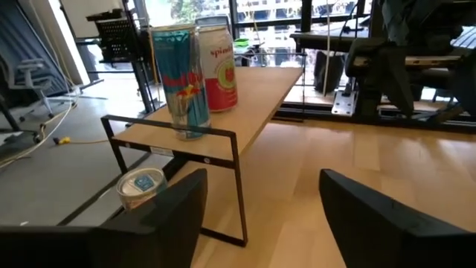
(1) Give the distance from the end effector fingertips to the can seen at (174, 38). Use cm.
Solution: 20.2
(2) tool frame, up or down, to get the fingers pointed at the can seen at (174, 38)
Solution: up
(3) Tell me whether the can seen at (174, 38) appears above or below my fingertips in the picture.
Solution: above
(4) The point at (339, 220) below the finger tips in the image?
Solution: yes
